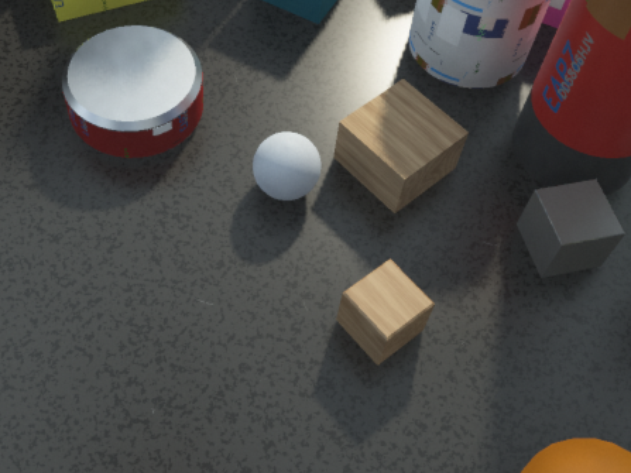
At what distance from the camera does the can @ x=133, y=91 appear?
~49.0 cm

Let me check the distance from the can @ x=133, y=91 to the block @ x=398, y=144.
~15.9 cm

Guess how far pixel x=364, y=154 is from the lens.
~48.9 cm

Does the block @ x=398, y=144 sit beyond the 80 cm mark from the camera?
no

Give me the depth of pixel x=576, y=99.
~46.0 cm

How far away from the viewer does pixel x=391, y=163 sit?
~47.7 cm

